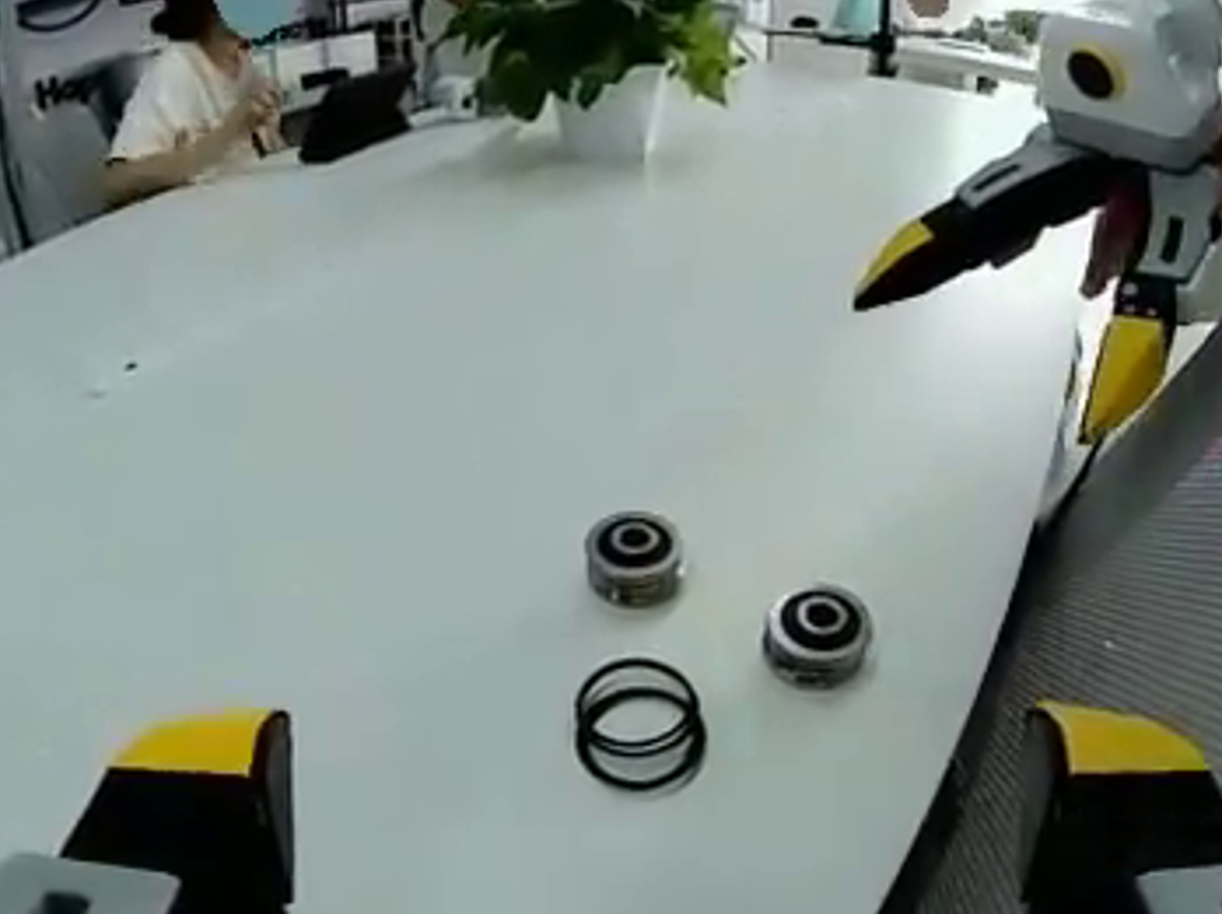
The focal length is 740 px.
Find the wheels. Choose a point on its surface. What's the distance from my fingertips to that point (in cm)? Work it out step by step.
Where the fingertips would meet: at (712, 731), depth: about 11.6 cm
Wheels: at (635, 551), depth: about 30.1 cm
Ahead = object depth - fingertip depth = 30.1 - 11.6 = 18.5 cm
Right of the fingertips: about -2.7 cm
Down from the fingertips: about 1.1 cm
Straight-line distance = sqrt(ahead^2 + right^2 + down^2) = sqrt(18.5^2 + (-2.7)^2 + 1.1^2) = 18.7 cm
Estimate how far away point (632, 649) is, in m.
0.28
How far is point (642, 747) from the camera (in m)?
0.24
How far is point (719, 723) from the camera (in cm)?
25.4
